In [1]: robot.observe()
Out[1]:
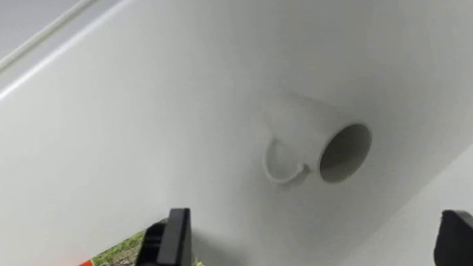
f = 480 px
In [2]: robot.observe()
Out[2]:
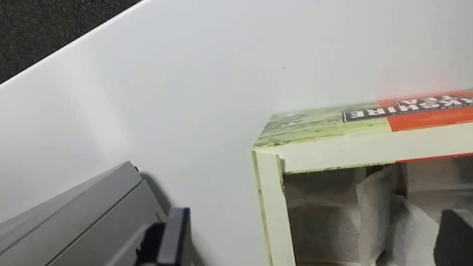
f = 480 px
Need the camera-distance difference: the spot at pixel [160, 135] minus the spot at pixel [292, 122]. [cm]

The gap is 7.7 centimetres.

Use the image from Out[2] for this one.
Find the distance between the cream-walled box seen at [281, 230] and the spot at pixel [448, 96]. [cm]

Around 16.4 centimetres, point to point.

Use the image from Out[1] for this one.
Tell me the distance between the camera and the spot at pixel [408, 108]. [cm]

About 65.9 centimetres from the camera.

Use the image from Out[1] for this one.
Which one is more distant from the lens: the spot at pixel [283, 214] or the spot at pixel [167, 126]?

That would be the spot at pixel [283, 214].

